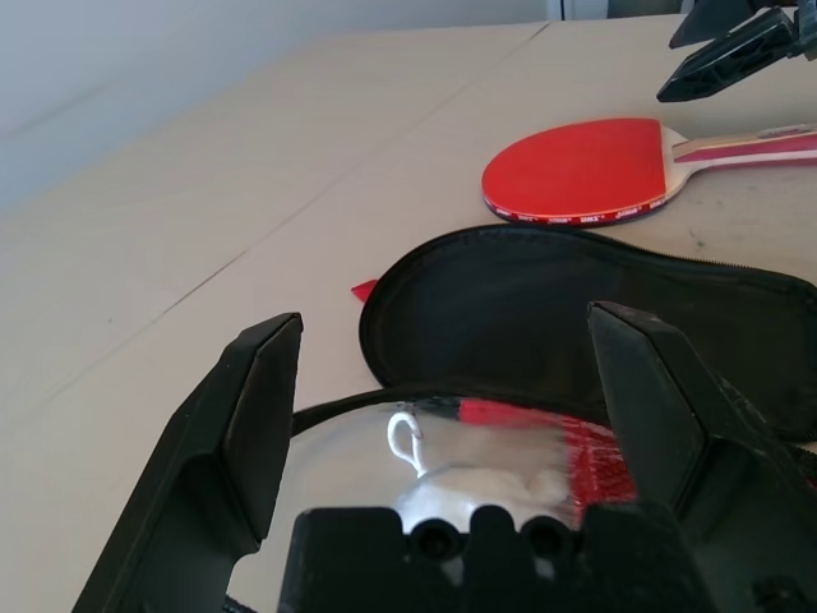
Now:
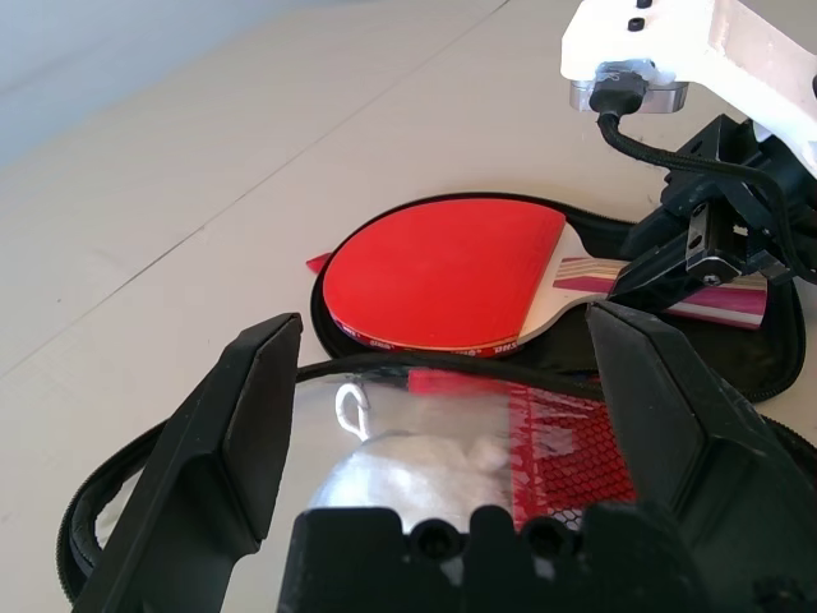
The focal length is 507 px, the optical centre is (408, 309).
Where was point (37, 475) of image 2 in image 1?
[98, 493]
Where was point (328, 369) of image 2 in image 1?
[381, 398]
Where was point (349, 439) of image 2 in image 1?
[405, 469]
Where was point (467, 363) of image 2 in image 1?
[519, 395]
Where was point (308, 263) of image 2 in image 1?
[353, 290]
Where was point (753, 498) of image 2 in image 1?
on the gripper
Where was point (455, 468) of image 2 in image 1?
[519, 502]
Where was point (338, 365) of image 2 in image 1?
[391, 394]
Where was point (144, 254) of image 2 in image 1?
[191, 277]
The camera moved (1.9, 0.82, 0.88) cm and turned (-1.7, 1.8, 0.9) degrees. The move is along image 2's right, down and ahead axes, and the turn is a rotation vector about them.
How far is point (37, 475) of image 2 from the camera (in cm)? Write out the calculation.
Match in image 1: (98, 493)
Lens distortion: small
With the camera's turn undone = (98, 493) rotated by (1.7, -1.8, -0.9) degrees = (82, 485)
Shift in x = 82 - 37 = 45 px
Pixels from centre = 82 - 408 = -326 px
Depth = (focal length * move right - pixels from centre * move ahead) / shift = (507 * 1.9 - (-326) * 0.88) / 45 = (963.3 - (-286.88)) / 45 = 1250.18 / 45 = 27.8 cm
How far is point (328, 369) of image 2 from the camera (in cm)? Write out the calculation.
Match in image 1: (381, 398)
Lens distortion: small
With the camera's turn undone = (381, 398) rotated by (1.7, -1.8, -0.9) degrees = (366, 383)
Shift in x = 366 - 328 = 38 px
Pixels from centre = 366 - 408 = -42 px
Depth = (focal length * move right - pixels from centre * move ahead) / shift = (507 * 1.9 - (-42) * 0.88) / 38 = (963.3 - (-36.96)) / 38 = 1000.26 / 38 = 26.3 cm
